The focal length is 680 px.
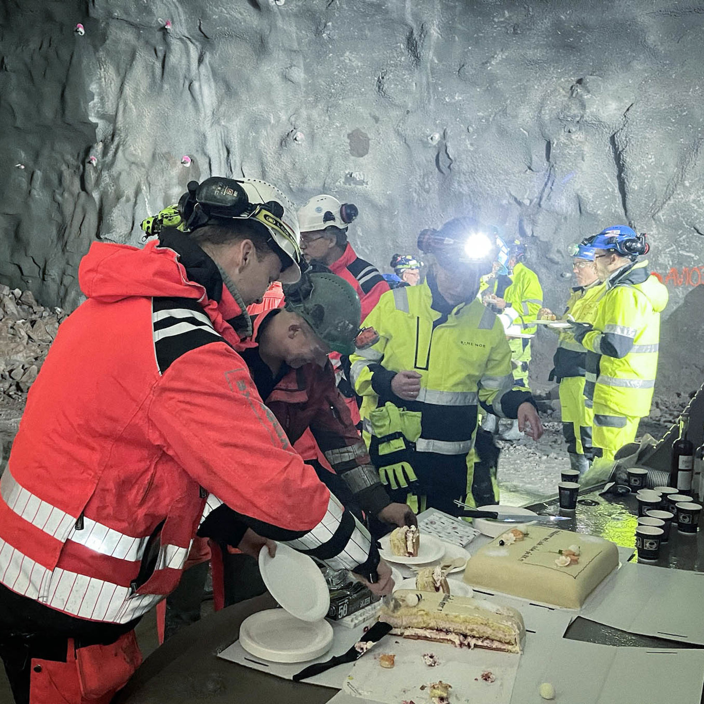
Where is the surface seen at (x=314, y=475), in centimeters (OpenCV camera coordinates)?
(-7, 23, 125)

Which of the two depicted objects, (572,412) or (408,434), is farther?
(572,412)

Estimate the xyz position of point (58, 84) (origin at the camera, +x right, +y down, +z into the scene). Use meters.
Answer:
(-3.10, -2.82, 7.19)

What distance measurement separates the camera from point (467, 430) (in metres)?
2.95

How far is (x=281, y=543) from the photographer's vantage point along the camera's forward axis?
144 centimetres

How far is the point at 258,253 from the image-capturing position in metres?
1.51

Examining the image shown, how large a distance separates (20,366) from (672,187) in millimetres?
6788

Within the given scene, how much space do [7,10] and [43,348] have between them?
11.9 ft

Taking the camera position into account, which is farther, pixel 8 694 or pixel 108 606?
pixel 8 694

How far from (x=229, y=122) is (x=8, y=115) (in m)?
2.31

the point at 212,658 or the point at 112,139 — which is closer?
the point at 212,658

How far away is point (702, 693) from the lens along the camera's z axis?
3.81 feet

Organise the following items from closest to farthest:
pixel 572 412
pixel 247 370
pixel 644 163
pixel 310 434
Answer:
pixel 247 370, pixel 310 434, pixel 572 412, pixel 644 163

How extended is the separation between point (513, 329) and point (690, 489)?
347 cm

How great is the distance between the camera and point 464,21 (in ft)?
24.8

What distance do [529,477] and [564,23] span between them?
494 cm

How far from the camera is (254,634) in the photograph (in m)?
1.31

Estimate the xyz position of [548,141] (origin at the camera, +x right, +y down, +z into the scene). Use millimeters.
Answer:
(2139, -2290, 7410)

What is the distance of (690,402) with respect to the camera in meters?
2.90

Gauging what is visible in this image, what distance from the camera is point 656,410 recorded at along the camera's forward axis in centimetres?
681

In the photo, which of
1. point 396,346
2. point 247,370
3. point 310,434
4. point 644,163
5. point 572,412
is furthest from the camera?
point 644,163

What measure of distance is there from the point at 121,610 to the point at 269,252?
79 cm

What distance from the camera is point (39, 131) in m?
7.26
